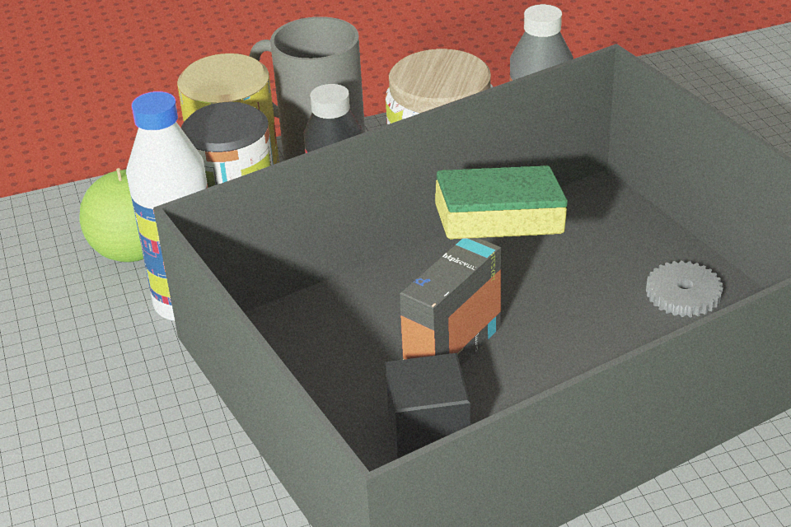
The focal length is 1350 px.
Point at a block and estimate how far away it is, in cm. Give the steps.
Pixel: (426, 400)
Edges: (388, 410), (467, 395)
Apparent span = sqrt((467 - 388)^2 + (410 - 395)^2) = 80 px
True span ≈ 5.3 cm
Distance from the camera = focal length * true span / apparent span = 1350 * 5.3 / 80 = 89.4 cm
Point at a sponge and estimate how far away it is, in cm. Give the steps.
Pixel: (500, 202)
Edges: (436, 205), (566, 199)
Apparent span = sqrt((566 - 436)^2 + (205 - 199)^2) = 130 px
True span ≈ 9.3 cm
Distance from the camera = focal length * true span / apparent span = 1350 * 9.3 / 130 = 96.6 cm
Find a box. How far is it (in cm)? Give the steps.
Pixel: (453, 302)
Edges: (450, 249), (450, 353)
Apparent span = 353 - 249 = 104 px
True span ≈ 7.2 cm
Distance from the camera = focal length * true span / apparent span = 1350 * 7.2 / 104 = 93.5 cm
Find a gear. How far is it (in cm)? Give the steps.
Pixel: (679, 298)
Edges: (646, 289), (722, 289)
Apparent span = 722 - 646 = 76 px
True span ≈ 5.6 cm
Distance from the camera = focal length * true span / apparent span = 1350 * 5.6 / 76 = 99.5 cm
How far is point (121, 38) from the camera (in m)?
2.713
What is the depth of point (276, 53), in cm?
111.0
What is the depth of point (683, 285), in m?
1.017
